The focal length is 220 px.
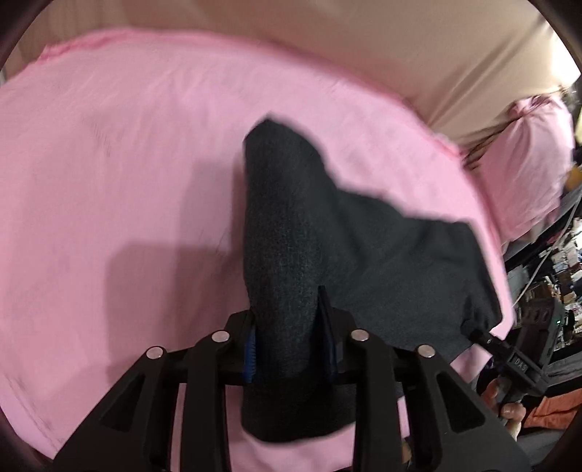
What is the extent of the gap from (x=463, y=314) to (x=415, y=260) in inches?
4.63

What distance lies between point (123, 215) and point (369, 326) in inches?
7.97

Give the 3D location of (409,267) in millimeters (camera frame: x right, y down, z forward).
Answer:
(119, 31, 199)

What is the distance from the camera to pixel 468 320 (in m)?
0.206

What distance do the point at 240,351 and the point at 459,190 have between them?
0.622 m

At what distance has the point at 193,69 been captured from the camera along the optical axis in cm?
26.5

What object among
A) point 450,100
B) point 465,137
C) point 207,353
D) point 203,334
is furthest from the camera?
point 465,137

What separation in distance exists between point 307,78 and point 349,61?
0.461 feet

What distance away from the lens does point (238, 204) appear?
17.2 centimetres

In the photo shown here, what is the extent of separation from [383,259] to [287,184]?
0.390 ft

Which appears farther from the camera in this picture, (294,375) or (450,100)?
(450,100)

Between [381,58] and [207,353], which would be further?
[381,58]

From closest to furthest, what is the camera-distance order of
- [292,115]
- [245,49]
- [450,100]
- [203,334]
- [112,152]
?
[203,334]
[112,152]
[292,115]
[245,49]
[450,100]

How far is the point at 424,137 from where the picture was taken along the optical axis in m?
0.501

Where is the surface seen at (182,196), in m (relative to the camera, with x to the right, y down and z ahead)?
(-0.082, -0.031, 0.155)

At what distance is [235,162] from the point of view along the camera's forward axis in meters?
0.194

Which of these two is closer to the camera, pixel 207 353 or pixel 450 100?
pixel 207 353

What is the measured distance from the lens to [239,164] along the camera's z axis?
195 millimetres

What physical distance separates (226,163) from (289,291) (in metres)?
0.141

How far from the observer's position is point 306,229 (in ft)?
0.378

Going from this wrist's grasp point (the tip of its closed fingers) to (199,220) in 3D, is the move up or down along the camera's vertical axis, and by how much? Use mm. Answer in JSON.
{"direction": "up", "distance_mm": 47}

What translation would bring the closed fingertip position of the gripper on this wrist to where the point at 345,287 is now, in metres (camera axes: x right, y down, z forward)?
(0.042, 0.003, 0.031)

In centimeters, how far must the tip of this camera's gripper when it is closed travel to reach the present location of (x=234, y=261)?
4.5

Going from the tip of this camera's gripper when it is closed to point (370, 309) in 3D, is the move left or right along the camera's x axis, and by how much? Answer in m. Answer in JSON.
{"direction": "right", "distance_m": 0.064}

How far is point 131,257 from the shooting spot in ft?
0.381

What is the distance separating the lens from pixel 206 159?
18.3 cm

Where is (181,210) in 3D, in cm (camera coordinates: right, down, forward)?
(-7.9, -2.0, 14.9)
